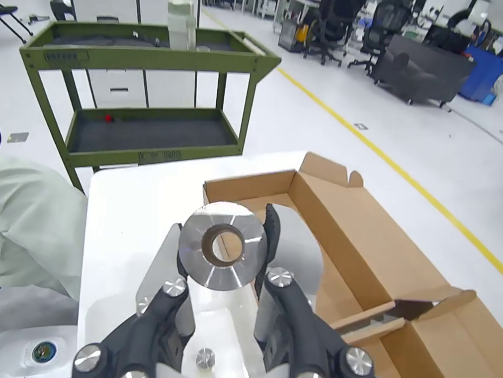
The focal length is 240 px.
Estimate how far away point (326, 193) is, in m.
0.516
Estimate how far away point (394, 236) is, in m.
0.534
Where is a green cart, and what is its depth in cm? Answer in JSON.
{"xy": [121, 136], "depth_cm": 96.1}
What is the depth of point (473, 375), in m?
0.326
